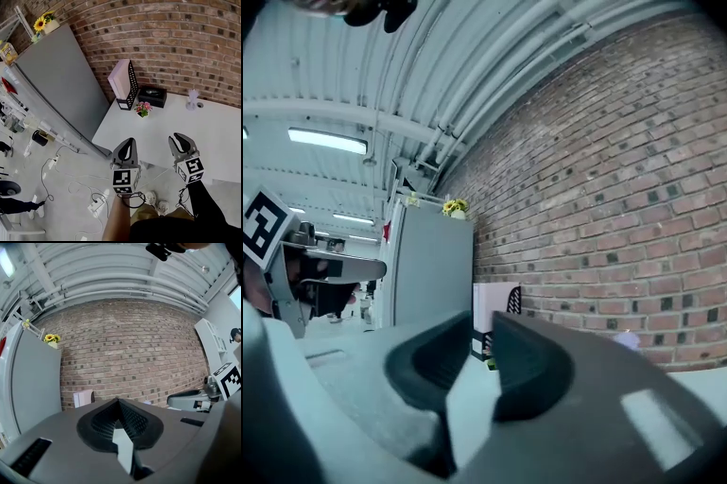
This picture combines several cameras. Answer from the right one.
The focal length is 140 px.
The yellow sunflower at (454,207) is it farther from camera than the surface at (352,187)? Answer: No
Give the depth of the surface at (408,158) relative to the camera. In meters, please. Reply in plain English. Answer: The range from the camera to the surface at (408,158) is 2.067 m.
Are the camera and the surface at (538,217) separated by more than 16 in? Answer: Yes
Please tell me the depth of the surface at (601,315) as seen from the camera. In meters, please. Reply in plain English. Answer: Seen from the camera, the surface at (601,315) lies at a depth of 0.417 m.
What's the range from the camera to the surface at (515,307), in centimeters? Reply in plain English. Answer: The surface at (515,307) sits 67.5 cm from the camera.
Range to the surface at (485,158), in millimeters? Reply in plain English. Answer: The surface at (485,158) has a depth from the camera of 1239 mm.
